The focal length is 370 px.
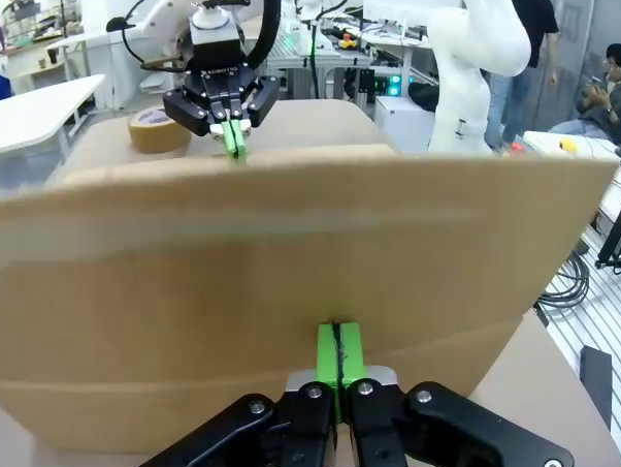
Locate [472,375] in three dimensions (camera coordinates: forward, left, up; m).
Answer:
(0.239, -0.118, -0.102)

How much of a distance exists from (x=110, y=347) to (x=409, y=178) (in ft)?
0.431

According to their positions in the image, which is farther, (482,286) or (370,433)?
(482,286)

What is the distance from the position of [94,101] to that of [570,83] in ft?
14.816

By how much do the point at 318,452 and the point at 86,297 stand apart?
9.0 centimetres

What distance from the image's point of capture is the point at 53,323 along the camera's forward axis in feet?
0.391

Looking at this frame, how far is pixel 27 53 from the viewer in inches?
103.26

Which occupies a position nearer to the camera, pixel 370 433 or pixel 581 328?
pixel 370 433

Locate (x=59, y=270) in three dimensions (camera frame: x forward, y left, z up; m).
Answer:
(0.100, 0.080, -0.012)

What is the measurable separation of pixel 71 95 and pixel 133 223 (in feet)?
3.893

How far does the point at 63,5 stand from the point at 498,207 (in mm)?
4187

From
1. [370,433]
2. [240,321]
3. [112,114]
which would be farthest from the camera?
[112,114]

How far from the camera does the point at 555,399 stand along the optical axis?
0.872 feet

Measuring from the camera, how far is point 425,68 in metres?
3.163

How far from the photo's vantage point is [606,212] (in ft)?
2.246

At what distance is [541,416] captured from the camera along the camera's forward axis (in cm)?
25.4

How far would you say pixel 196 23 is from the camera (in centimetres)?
33.7

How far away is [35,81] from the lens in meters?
2.744

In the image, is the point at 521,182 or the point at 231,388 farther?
the point at 231,388

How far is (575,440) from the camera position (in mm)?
230

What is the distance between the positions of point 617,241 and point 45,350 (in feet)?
2.364

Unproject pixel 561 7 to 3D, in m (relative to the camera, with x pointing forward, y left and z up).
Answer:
(2.415, -2.328, 2.081)

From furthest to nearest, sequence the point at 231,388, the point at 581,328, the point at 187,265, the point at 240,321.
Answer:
the point at 581,328, the point at 231,388, the point at 240,321, the point at 187,265
